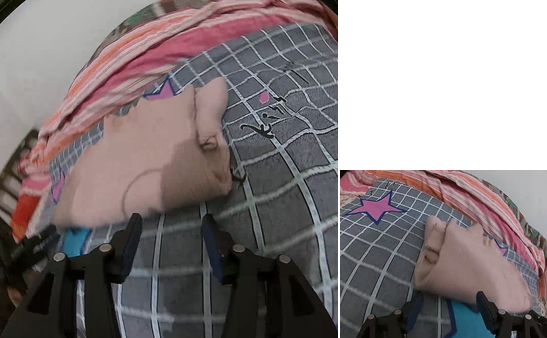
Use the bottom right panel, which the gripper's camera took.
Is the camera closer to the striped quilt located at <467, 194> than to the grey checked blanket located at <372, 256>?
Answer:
no
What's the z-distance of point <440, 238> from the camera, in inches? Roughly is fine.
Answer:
roughly 7 in
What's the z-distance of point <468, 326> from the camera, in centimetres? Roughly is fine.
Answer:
roughly 11 cm
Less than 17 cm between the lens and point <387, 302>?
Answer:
yes
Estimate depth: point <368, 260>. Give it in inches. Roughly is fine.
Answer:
roughly 4 in
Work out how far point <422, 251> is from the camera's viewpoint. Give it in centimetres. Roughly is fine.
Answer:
roughly 18 cm
